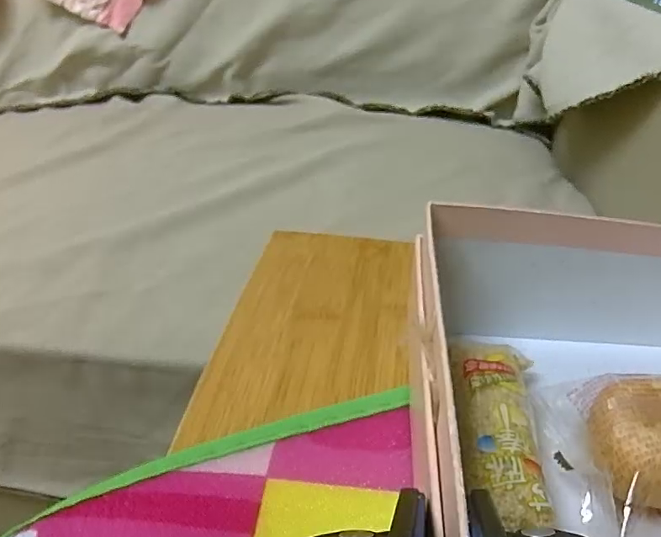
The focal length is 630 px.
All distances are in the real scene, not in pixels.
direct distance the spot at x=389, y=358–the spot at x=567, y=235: 0.103 m
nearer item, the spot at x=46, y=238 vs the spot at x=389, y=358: the spot at x=389, y=358
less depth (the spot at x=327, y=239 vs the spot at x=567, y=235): the spot at x=567, y=235
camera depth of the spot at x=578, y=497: 0.196 m
